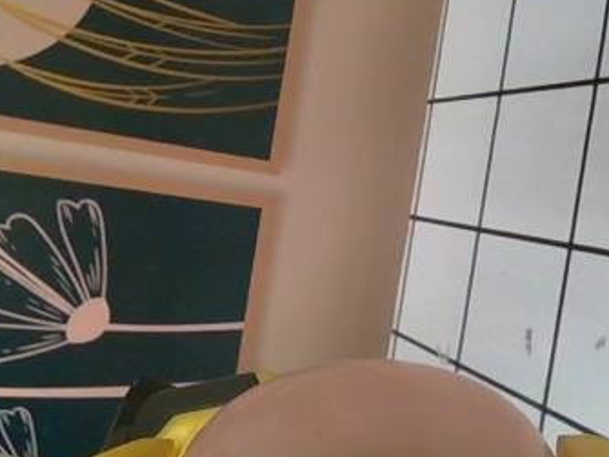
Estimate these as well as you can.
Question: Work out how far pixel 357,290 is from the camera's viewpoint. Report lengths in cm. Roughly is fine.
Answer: Approximately 68 cm

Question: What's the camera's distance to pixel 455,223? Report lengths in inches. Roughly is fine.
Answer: Approximately 22 in

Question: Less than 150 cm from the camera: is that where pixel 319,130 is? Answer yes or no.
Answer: Yes

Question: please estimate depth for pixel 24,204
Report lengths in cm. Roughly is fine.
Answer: Approximately 59 cm

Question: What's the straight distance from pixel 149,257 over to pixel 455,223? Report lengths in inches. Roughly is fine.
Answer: Approximately 10 in

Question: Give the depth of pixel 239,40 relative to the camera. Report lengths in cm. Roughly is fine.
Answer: Approximately 63 cm

